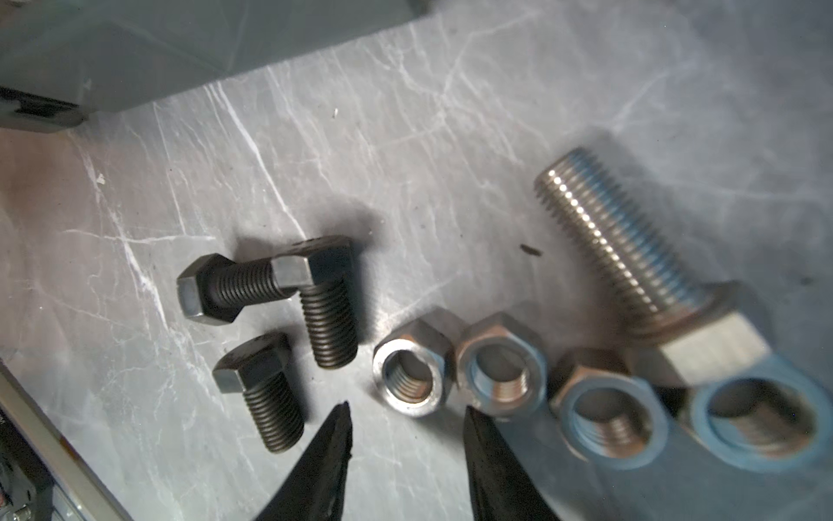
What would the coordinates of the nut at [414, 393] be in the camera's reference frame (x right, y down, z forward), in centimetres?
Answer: (0.3, 4.3, 9.4)
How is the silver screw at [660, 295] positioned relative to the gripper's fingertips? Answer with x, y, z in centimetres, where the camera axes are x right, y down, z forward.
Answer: (5.4, -4.2, -3.4)
